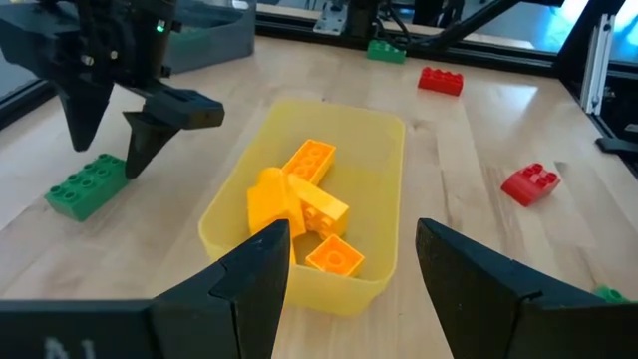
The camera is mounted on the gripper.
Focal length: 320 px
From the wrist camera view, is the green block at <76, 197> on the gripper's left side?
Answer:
Yes
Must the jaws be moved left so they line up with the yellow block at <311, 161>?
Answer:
Yes
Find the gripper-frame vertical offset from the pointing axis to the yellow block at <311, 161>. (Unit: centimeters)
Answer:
3.3 cm down
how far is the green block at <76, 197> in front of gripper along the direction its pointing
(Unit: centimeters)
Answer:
14.7 cm
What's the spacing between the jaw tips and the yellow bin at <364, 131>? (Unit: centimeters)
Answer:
22.5 cm
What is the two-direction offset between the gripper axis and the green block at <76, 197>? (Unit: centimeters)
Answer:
21.4 cm left; 4.7 cm down
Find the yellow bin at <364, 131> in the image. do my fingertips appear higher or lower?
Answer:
Lower
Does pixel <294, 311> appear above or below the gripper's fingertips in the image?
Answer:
Below
